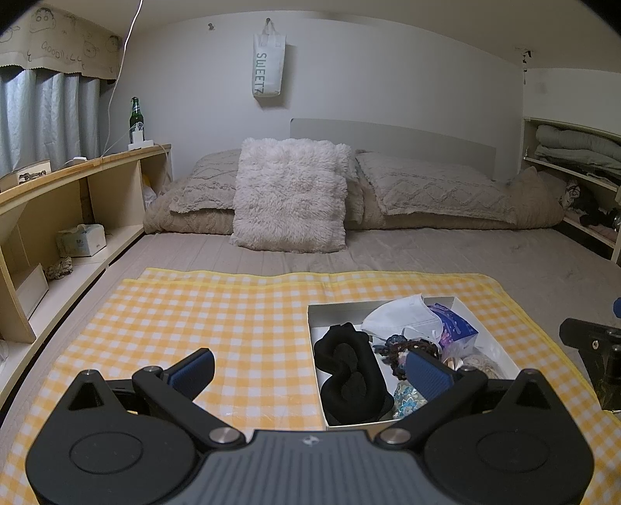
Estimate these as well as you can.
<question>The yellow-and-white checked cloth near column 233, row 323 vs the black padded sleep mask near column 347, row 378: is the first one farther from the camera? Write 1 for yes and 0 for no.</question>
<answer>1</answer>
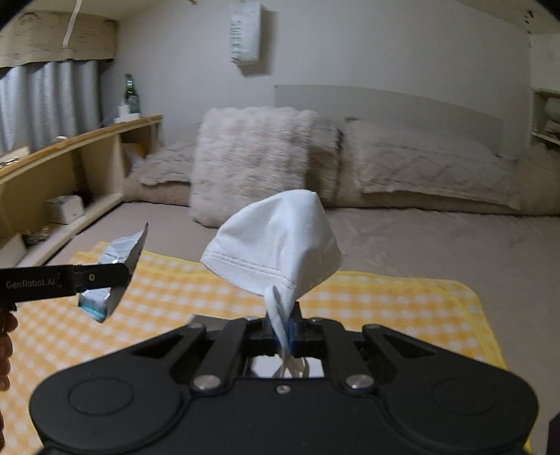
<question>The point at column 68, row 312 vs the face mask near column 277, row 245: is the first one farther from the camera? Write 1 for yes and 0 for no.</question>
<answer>1</answer>
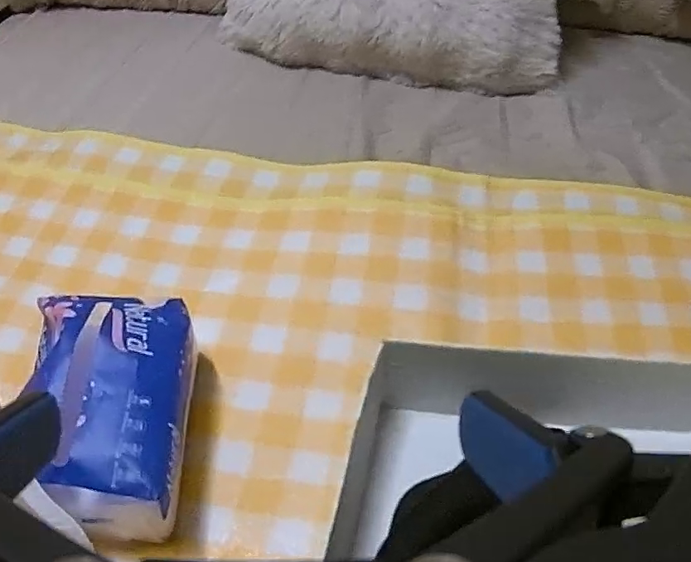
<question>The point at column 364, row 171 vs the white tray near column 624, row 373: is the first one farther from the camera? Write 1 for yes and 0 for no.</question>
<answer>1</answer>
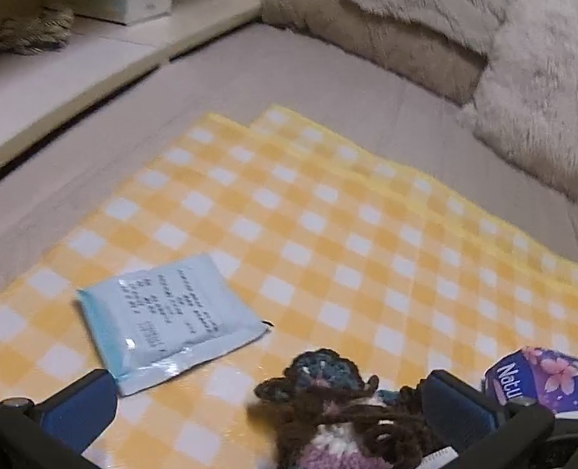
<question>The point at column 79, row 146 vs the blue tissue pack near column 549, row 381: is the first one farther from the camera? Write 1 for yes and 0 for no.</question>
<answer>1</answer>
